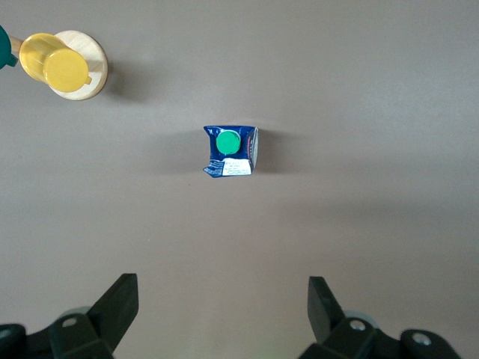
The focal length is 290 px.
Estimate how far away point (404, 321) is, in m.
0.634
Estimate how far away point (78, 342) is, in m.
0.091
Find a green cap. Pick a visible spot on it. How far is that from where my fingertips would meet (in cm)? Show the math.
Where the fingertips would meet: pixel (223, 292), depth ≈ 16.4 cm
Green cap: pixel (228, 140), depth ≈ 38.6 cm
Ahead = object depth − fingertip depth = 38.6 − 16.4 = 22.2 cm
Right of the fingertips ≈ -0.7 cm
Down from the fingertips ≈ -11.9 cm
Straight-line distance = √(ahead² + right² + down²) = √(22.2² + (-0.7)² + (-11.9)²) = 25.2 cm
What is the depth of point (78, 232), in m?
0.644
